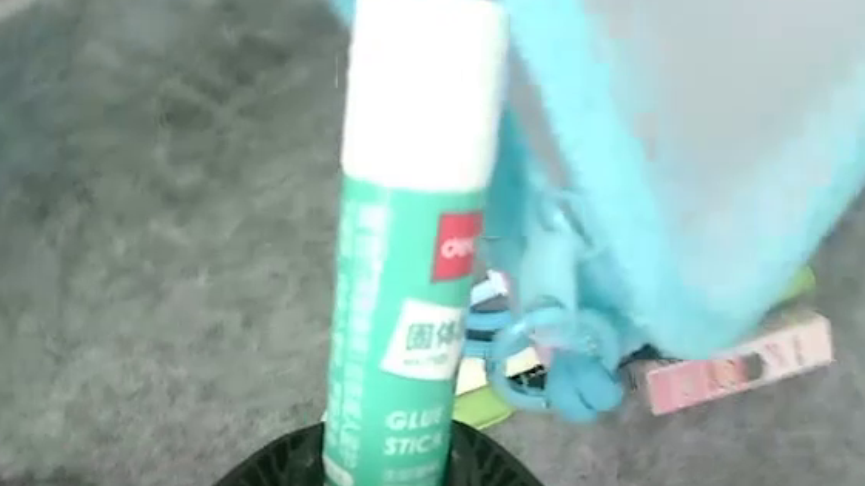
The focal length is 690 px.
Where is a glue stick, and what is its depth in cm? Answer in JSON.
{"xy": [427, 48], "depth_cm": 8.4}
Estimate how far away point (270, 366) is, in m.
0.228
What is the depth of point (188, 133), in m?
0.204
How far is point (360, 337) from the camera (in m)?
0.102
